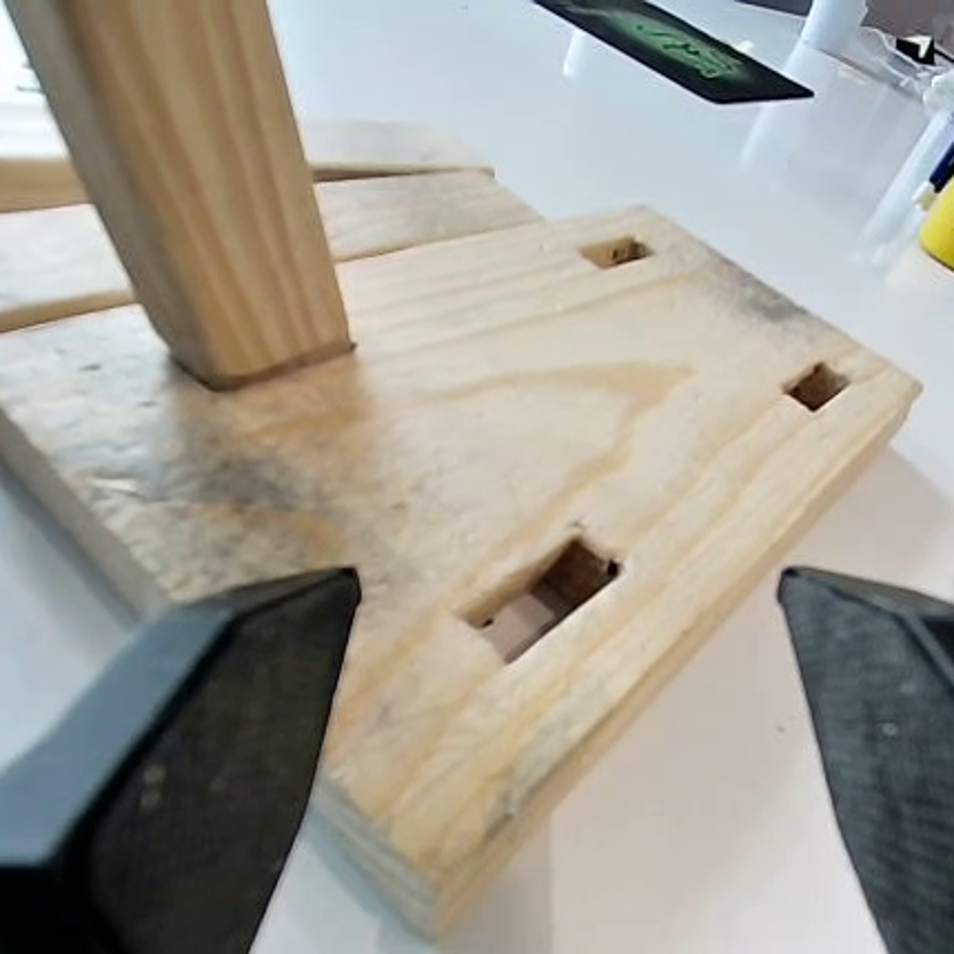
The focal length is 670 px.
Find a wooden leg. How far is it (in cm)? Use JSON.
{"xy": [167, 89], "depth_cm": 10.6}
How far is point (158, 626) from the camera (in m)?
0.070
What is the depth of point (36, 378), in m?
0.126
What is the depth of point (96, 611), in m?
0.126
